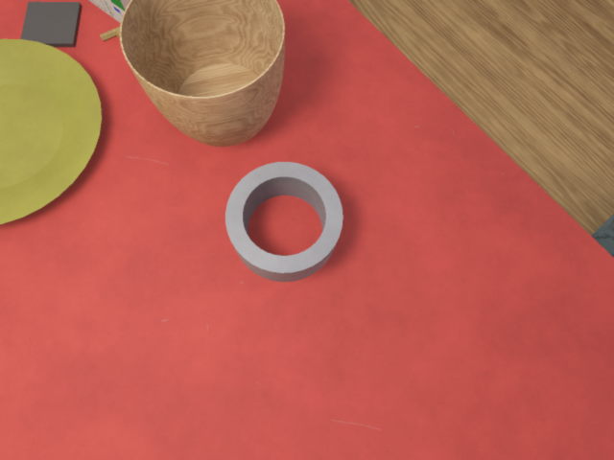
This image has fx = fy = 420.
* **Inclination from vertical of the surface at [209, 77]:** 90 deg
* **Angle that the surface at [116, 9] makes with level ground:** 90 deg
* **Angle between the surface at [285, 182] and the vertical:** 0 deg
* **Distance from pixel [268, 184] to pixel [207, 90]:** 15.0 centimeters
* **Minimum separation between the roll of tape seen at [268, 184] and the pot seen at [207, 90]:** 4.2 centimeters
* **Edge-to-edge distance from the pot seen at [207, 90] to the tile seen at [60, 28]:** 12.6 centimeters
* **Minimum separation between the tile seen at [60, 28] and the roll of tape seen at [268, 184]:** 27.2 centimeters
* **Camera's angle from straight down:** 17 deg
